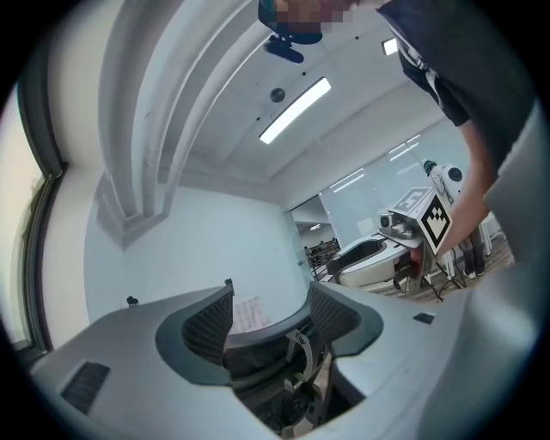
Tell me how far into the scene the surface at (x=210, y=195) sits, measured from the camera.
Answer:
2.026 meters
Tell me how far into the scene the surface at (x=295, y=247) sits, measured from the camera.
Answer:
3.079 meters
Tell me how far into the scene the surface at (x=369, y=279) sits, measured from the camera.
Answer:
0.128 meters
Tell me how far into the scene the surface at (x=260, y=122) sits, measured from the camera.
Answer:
2.061 meters
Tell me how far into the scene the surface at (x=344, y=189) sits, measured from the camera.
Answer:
2.664 meters
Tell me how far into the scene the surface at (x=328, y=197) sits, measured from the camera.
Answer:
2.879 meters
